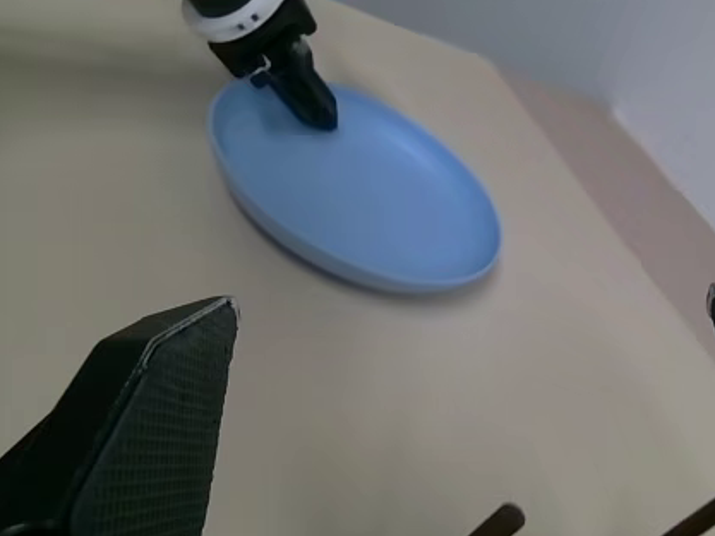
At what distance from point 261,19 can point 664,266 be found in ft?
1.306

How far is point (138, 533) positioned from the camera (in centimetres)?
6.9

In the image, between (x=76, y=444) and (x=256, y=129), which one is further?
(x=256, y=129)

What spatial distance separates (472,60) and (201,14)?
0.417 m

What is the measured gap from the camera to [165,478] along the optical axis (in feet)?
0.249

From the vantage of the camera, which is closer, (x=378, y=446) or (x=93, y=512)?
(x=93, y=512)

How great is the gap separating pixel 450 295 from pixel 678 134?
0.492 meters

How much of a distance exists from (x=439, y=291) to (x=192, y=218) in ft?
0.475

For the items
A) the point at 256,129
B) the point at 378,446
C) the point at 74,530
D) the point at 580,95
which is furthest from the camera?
the point at 580,95

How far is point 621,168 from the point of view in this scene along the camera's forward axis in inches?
27.39

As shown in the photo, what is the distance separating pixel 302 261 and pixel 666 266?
0.368m

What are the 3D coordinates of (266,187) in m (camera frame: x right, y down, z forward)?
(-0.050, -0.045, 0.384)

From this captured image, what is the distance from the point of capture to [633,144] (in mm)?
768

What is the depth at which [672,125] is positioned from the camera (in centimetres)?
74.9

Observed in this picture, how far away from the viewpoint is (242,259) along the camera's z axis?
34.0cm

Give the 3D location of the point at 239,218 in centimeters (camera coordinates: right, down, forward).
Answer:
(-6.1, -2.6, 36.2)

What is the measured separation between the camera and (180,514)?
0.264ft

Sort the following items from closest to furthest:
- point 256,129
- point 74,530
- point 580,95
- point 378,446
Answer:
point 74,530 < point 378,446 < point 256,129 < point 580,95

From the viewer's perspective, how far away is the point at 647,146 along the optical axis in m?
0.774

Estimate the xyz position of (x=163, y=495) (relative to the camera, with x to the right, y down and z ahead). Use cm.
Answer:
(-2.1, 2.5, 7.6)

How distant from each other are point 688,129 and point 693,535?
614 millimetres

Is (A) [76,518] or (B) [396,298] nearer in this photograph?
(A) [76,518]

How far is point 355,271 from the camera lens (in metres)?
0.353
